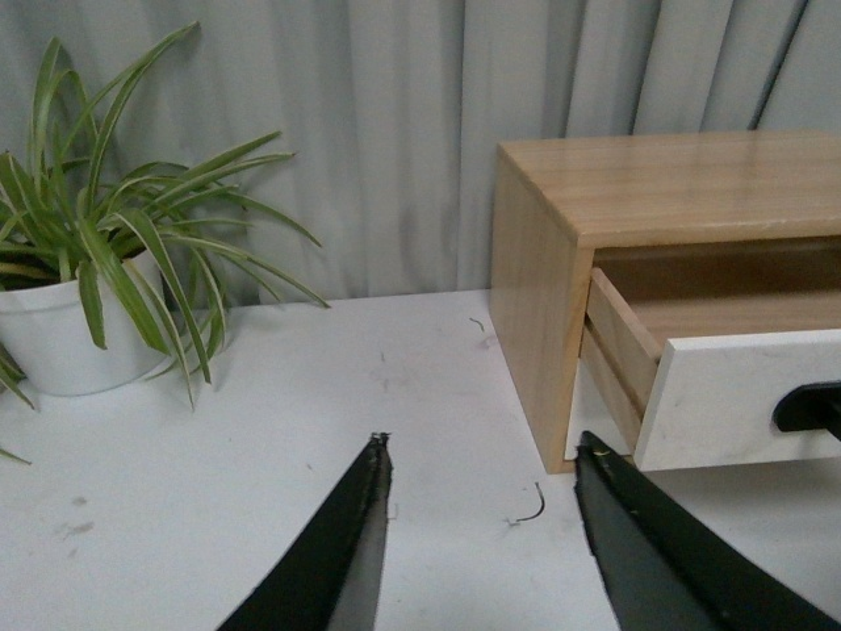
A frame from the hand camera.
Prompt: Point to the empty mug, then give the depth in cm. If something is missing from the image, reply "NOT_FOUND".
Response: NOT_FOUND

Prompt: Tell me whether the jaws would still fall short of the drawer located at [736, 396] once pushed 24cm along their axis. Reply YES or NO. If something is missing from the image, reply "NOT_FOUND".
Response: NO

